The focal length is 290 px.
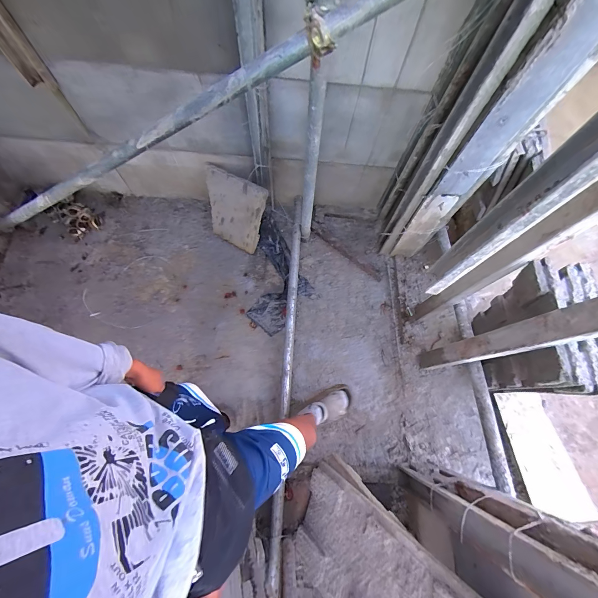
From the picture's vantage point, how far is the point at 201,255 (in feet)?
4.994

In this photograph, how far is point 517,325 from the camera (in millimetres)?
837

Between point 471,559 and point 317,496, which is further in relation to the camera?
point 317,496

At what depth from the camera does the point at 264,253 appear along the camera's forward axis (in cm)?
151.6

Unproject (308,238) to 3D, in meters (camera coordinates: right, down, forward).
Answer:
(0.050, -0.331, 1.575)

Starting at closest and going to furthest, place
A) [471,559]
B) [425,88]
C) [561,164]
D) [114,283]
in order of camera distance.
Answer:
1. [561,164]
2. [471,559]
3. [425,88]
4. [114,283]

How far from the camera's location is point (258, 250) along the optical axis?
1.510 m

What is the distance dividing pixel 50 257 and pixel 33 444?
65.97 inches

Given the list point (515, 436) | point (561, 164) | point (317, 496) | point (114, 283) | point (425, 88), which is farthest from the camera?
point (114, 283)

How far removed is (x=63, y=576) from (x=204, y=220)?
155.3 cm

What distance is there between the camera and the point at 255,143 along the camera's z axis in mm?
1229

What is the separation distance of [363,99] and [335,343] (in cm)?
102.7

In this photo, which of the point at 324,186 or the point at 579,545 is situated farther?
the point at 324,186

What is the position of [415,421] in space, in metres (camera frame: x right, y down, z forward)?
(0.536, 0.563, 1.312)

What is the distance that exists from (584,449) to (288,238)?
1.705 m

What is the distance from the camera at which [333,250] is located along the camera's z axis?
156.6 cm

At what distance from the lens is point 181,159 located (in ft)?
4.440

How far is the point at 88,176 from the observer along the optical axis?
39.64 inches

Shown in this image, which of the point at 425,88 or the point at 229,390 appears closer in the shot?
the point at 425,88

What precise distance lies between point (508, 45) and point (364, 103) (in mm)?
489

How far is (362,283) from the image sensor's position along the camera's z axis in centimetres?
153.2

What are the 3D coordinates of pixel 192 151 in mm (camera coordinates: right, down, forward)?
(-480, -664, 1284)

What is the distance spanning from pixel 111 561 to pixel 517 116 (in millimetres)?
1194
